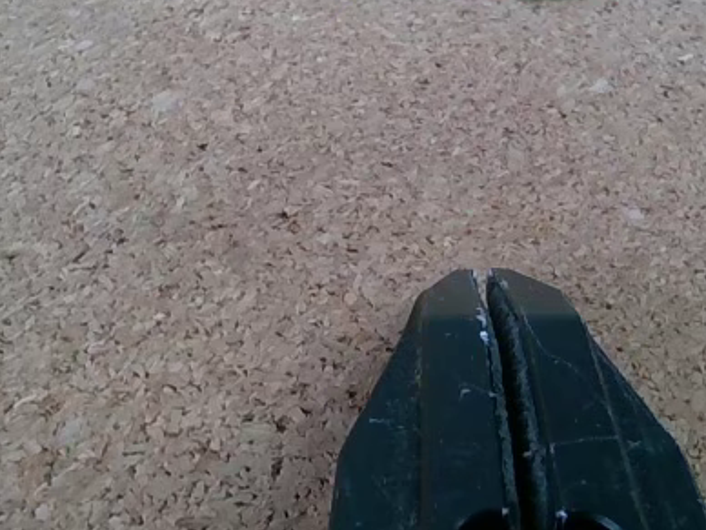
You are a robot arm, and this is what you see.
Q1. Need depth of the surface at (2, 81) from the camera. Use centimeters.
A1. Roughly 13.8cm.

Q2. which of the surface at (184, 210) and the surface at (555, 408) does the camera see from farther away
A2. The surface at (184, 210).

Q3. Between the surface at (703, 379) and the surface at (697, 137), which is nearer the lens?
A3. The surface at (703, 379).

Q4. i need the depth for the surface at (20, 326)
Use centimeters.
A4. Roughly 10.5cm.

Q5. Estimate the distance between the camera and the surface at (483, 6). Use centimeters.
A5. Roughly 16.1cm.

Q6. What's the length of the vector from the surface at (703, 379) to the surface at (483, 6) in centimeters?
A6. Roughly 9.9cm.

